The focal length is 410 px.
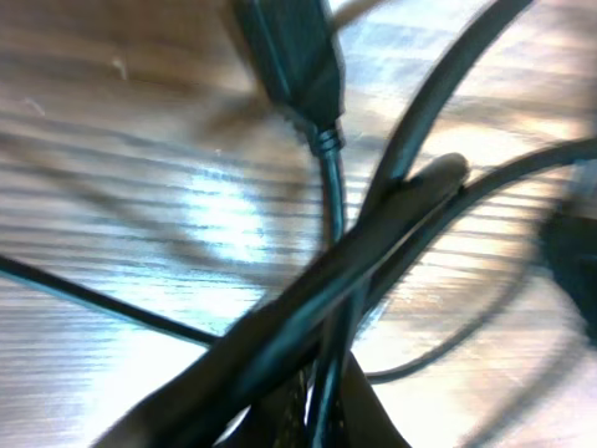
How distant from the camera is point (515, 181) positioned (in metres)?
0.107

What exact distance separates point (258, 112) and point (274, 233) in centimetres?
3.2

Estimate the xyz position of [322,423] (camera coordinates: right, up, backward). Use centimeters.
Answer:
(0.4, -3.7, -7.3)

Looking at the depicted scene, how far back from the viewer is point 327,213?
0.105 meters

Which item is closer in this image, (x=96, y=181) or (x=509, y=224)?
(x=96, y=181)

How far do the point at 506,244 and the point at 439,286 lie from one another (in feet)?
0.079

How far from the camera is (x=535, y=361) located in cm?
16.1

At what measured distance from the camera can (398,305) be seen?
0.423 ft

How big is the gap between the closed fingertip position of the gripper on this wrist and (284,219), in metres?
0.037

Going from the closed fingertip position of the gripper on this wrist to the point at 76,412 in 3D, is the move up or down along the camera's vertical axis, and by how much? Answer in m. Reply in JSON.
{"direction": "down", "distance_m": 0.027}

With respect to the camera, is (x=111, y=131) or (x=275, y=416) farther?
(x=111, y=131)

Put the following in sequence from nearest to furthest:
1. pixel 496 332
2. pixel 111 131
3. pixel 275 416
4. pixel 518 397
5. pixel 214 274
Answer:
pixel 275 416
pixel 111 131
pixel 214 274
pixel 496 332
pixel 518 397

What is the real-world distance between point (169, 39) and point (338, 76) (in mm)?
34

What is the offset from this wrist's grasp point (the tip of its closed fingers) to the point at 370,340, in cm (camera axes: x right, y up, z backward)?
(1.9, -0.6, -4.1)

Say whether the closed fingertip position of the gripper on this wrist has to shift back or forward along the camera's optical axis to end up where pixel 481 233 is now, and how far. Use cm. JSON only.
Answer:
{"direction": "forward", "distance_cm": 2.0}

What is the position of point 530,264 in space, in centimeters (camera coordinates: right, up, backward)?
(7.6, -1.3, -12.6)

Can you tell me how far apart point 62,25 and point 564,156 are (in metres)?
0.120

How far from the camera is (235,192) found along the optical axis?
98mm

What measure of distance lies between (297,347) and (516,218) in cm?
7.6

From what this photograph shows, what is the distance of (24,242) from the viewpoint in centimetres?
9.8

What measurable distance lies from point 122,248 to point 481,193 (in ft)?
0.311

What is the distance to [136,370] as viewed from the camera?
128 mm

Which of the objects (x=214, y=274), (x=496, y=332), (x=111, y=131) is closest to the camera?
(x=111, y=131)

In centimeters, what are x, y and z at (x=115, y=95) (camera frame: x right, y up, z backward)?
(-3.6, 2.6, -8.2)

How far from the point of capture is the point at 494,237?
0.384ft

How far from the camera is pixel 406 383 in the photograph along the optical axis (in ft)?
0.509

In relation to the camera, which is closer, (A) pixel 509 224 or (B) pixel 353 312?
(B) pixel 353 312
